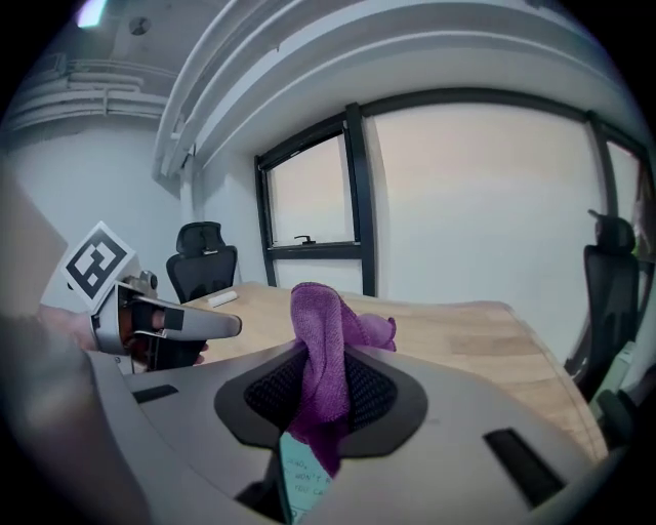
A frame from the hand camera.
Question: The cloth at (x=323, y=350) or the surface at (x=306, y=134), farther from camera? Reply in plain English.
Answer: Between the cloth at (x=323, y=350) and the surface at (x=306, y=134), the greater distance from the camera belongs to the surface at (x=306, y=134).

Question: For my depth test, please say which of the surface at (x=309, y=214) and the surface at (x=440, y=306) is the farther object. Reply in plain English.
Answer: Of the surface at (x=309, y=214) and the surface at (x=440, y=306), the more distant from the viewpoint is the surface at (x=309, y=214).

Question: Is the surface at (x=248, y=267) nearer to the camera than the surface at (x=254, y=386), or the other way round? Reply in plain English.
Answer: Comparing the surface at (x=254, y=386) and the surface at (x=248, y=267), the smaller distance from the camera belongs to the surface at (x=254, y=386).

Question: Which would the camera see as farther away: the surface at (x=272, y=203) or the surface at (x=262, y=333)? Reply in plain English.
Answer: Out of the surface at (x=272, y=203) and the surface at (x=262, y=333), the one further from the camera is the surface at (x=272, y=203).

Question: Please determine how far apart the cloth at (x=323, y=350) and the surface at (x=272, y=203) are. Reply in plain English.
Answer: The straight-line distance between the cloth at (x=323, y=350) and the surface at (x=272, y=203) is 1.345 m.

